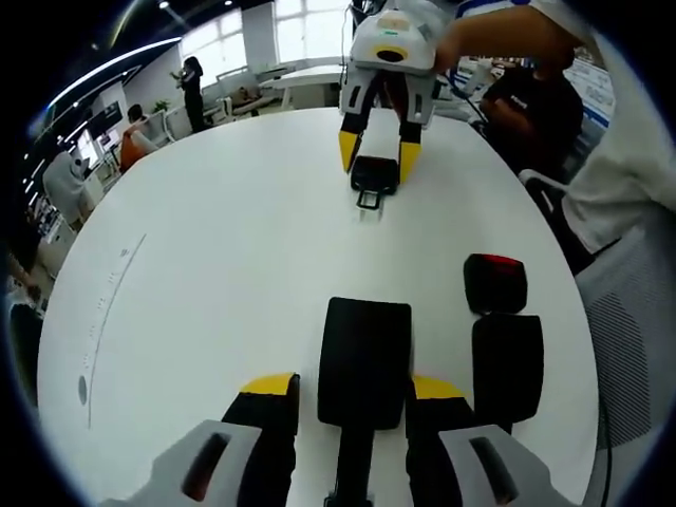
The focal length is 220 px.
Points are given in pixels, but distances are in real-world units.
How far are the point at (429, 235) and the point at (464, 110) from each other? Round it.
199 cm

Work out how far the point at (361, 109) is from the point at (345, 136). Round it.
4 cm

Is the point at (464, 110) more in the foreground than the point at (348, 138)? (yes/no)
No

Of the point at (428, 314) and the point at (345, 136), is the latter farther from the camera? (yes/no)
Yes

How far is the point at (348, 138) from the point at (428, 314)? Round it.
19 cm

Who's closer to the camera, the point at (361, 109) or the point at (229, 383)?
The point at (229, 383)

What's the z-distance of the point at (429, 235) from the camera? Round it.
20 cm

